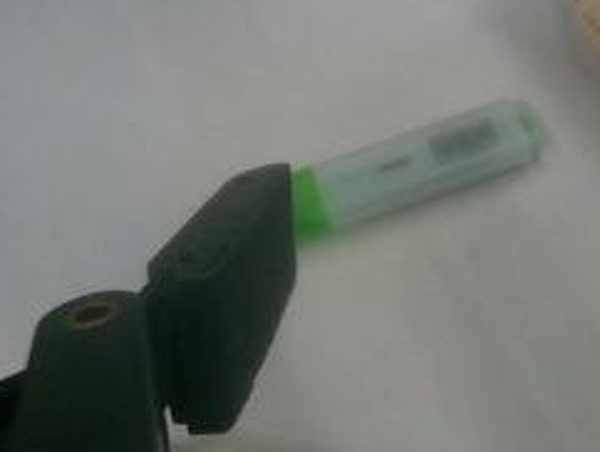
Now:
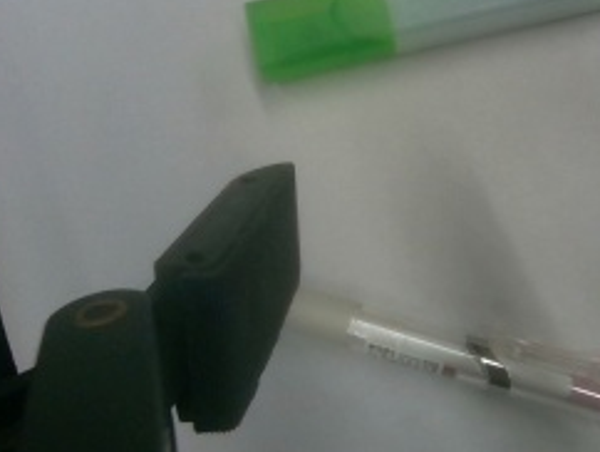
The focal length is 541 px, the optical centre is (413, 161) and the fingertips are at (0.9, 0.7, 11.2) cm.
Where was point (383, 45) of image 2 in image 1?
[321, 226]
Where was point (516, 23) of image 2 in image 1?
[433, 193]
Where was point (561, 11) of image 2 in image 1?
[470, 178]
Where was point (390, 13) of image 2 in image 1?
[323, 200]
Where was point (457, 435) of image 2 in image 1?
out of view
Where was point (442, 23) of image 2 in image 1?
[368, 203]
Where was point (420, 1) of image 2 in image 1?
[347, 187]
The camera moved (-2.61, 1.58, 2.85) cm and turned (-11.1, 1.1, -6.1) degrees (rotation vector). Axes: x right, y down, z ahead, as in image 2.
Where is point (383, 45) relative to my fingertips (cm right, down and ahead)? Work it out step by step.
In image 1: (321, 226)
Lens distortion: small
Without the rotation = (321, 226) rotated by (11.1, -1.1, 6.1) degrees = (310, 110)
Parallax in x = 310 - 383 = -73 px
Pixels from centre = 310 - 413 = -103 px
Depth = (focal length × move right - pixels from centre × move ahead) / parallax = (541 × (-2.61) - (-103) × 2.85) / (-73) = (-1412.01 - (-293.55)) / (-73) = -1118.46 / (-73) = 15.3 cm
Right of the camera = (x - centre x) × depth / focal length = (383 - 413) × 15.3 / 541 = -0.8 cm
Down from the camera = (y - centre y) × depth / focal length = (45 - 161) × 15.3 / 541 = -3.3 cm
From the fingertips = (right, down, depth) - fingertips = (-0.8, -3.3, 15.3) - (0.9, 0.7, 11.2) = (-1.7, -4.0, 4.1) cm
Between the fingers? no
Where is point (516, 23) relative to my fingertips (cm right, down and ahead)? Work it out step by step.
In image 1: (433, 193)
Lens distortion: small
Without the rotation = (433, 193) rotated by (11.1, -1.1, 6.1) degrees = (425, 89)
Parallax in x = 425 - 516 = -91 px
Pixels from centre = 425 - 413 = 12 px
Depth = (focal length × move right - pixels from centre × move ahead) / parallax = (541 × (-2.61) - 12 × 2.85) / (-91) = (-1412.01 - 34.2) / (-91) = -1446.21 / (-91) = 15.9 cm
Right of the camera = (x - centre x) × depth / focal length = (516 - 413) × 15.9 / 541 = 3.0 cm
Down from the camera = (y - centre y) × depth / focal length = (23 - 161) × 15.9 / 541 = -4.1 cm
From the fingertips = (right, down, depth) - fingertips = (3.0, -4.1, 15.9) - (0.9, 0.7, 11.2) = (2.1, -4.8, 4.7) cm
Between the fingers? no
